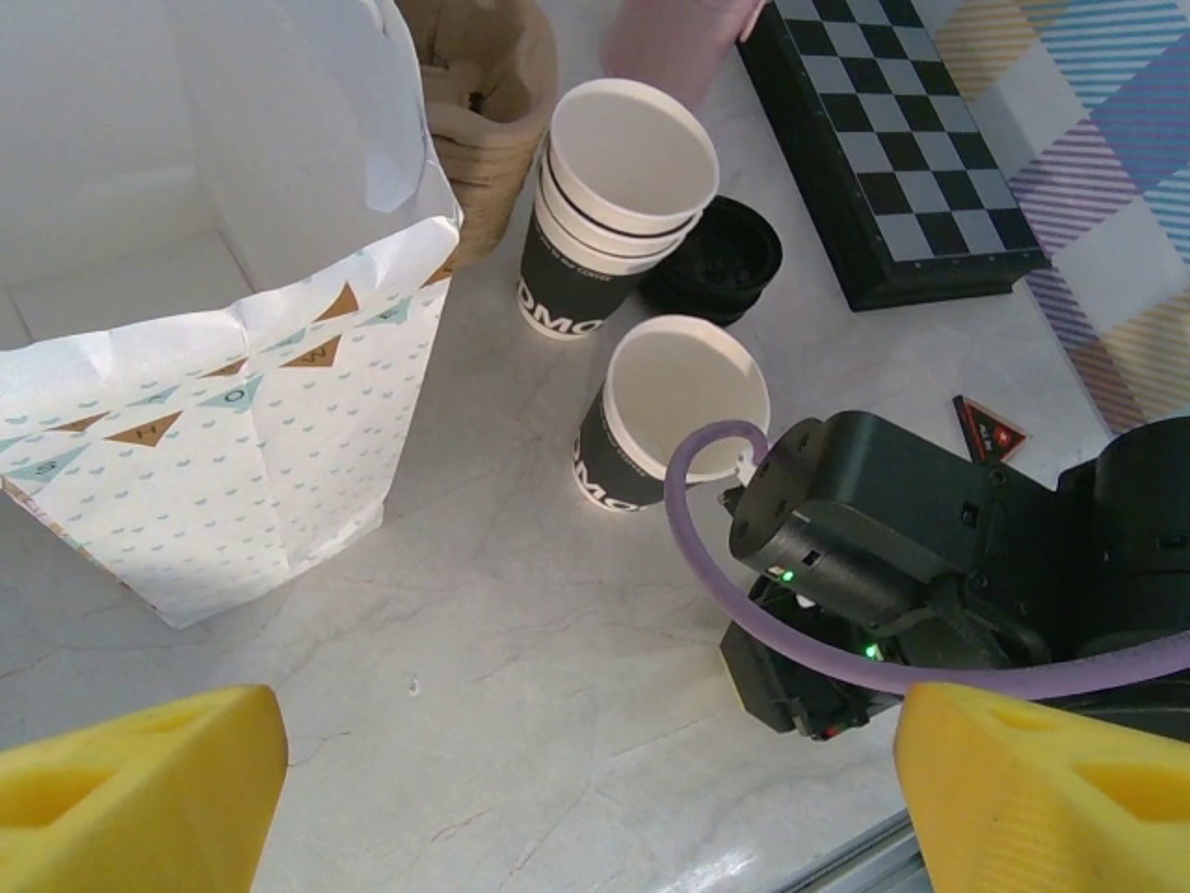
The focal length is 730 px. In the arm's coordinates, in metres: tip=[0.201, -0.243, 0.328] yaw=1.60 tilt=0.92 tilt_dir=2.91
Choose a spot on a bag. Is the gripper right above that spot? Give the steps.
Bag: at (224, 391)
Going straight down, the gripper lands at: (383, 764)
Offset right in the picture ≈ -0.066 m
Offset up in the picture ≈ 0.081 m
Picture right, in the arm's axes = (cos(yaw), sin(yaw)) = (cos(1.60), sin(1.60)) = (-0.029, 1.000)
Picture up, in the arm's axes = (-sin(yaw), cos(yaw)) = (-1.000, -0.029)
Move = offset right · picture right + offset up · picture up = -0.066 · (-0.029, 1.000) + 0.081 · (-1.000, -0.029) = (-0.079, -0.068) m
Target = tip + move = (0.201, -0.243) + (-0.079, -0.068) = (0.122, -0.311) m
Length of the move = √((-0.079)² + (-0.068)²) = 0.104 m
Lined up (within 0.02 m)? 0.104 ≥ 0.02, so no
